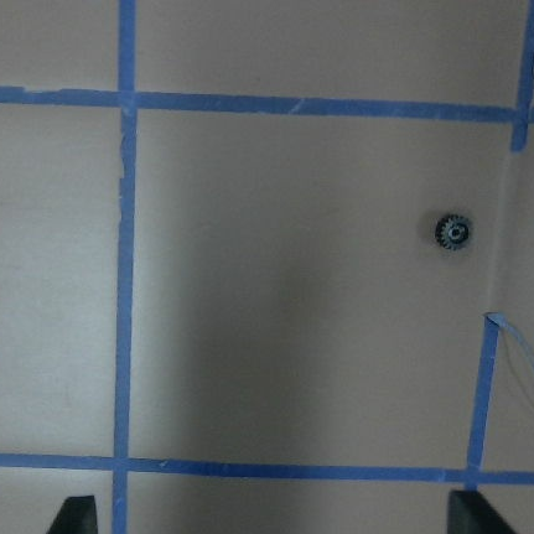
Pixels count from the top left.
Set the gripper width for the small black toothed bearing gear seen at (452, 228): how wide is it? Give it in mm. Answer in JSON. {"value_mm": 22}
